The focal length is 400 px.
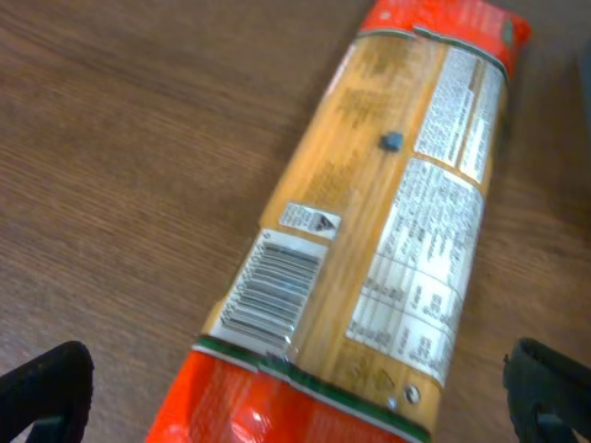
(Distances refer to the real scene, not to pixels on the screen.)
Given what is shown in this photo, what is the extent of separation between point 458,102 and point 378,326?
0.376 ft

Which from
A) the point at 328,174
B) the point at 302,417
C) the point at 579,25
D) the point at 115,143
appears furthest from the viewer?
the point at 579,25

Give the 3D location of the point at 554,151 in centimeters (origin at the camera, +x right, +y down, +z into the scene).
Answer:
(14.2, -3.8, 21.1)

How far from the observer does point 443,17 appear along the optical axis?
8.33 inches

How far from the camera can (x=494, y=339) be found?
0.161 metres

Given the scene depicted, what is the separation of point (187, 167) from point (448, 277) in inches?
4.97

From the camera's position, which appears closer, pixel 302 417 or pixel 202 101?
pixel 302 417

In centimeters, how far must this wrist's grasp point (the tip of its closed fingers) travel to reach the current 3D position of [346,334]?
3.7

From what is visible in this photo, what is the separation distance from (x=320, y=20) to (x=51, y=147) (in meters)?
0.170

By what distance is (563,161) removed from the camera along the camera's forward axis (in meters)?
0.208

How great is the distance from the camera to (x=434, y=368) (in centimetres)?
12.9

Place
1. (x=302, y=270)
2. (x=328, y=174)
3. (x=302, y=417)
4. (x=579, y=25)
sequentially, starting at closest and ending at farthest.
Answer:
(x=302, y=417) → (x=302, y=270) → (x=328, y=174) → (x=579, y=25)

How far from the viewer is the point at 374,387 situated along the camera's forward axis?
12.3 cm

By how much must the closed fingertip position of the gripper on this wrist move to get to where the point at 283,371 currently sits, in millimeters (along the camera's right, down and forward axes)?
(-7, 13, 29)

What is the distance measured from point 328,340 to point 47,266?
0.389 ft

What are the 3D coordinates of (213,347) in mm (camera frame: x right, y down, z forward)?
(-26, 41, 131)

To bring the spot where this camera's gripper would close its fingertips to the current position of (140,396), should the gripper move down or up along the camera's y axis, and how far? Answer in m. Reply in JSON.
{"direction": "down", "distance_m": 0.029}

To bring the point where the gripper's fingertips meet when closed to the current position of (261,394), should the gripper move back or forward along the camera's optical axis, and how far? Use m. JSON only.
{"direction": "forward", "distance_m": 0.026}

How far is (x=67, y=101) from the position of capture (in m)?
0.207

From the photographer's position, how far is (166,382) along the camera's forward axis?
0.148 meters

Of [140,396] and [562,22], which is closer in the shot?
[140,396]

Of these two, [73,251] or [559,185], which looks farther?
[559,185]

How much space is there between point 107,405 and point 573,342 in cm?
18.5

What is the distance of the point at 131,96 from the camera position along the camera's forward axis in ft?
0.691

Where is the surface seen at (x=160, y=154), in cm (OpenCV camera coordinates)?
(-6.4, -3.2, 19.5)

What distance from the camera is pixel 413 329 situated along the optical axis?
0.132 meters
